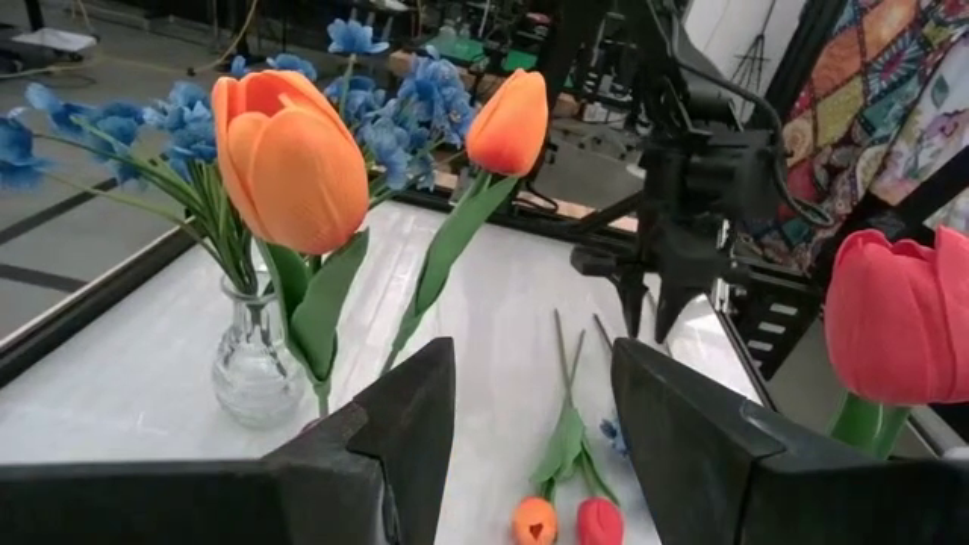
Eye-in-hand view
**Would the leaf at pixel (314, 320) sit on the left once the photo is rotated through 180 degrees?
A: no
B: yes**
A

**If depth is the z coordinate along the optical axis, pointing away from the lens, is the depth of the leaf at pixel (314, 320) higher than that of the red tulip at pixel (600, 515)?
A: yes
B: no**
B

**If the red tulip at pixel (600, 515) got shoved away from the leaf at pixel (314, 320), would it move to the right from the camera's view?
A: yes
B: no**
A

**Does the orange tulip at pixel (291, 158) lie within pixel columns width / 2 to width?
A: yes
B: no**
B

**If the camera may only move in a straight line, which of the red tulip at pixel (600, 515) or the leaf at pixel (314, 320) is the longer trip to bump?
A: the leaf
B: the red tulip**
B

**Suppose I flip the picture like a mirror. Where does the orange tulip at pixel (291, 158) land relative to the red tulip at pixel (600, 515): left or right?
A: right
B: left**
A

